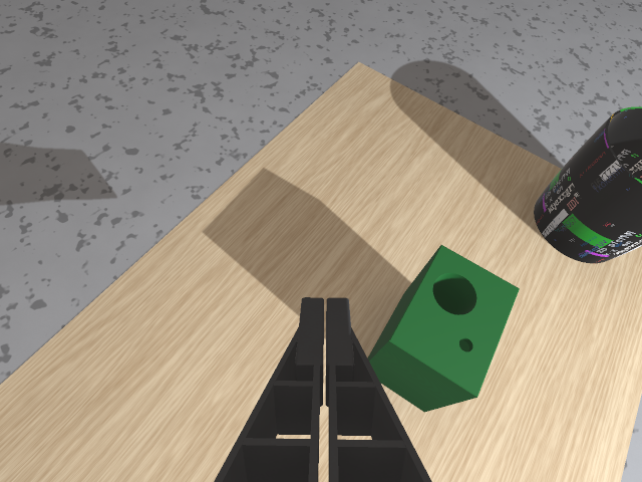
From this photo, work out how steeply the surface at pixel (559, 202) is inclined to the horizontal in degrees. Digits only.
86

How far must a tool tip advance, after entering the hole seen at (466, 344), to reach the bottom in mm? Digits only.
4

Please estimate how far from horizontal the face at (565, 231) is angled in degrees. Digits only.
85

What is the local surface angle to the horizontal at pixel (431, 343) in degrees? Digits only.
0

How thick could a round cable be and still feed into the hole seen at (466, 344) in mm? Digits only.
7

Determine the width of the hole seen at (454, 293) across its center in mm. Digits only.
22

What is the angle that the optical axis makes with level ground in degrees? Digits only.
61

